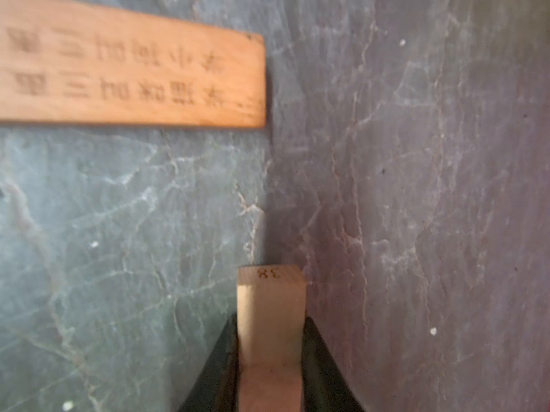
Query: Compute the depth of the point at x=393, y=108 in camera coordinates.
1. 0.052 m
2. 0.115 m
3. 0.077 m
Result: 2
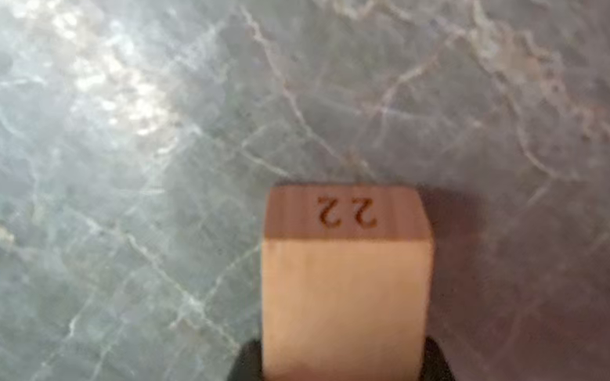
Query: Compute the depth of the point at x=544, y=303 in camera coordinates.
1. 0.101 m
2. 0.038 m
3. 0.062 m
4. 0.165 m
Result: 1
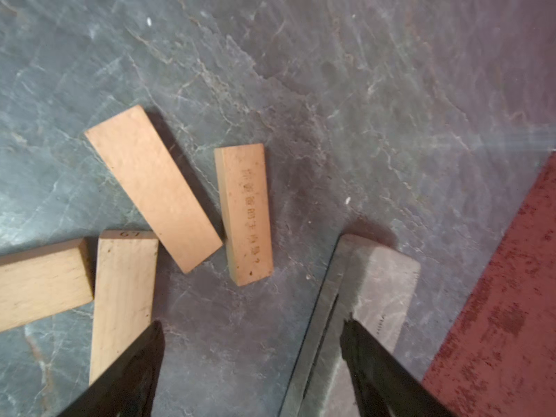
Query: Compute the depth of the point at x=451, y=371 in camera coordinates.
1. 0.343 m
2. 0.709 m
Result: 1
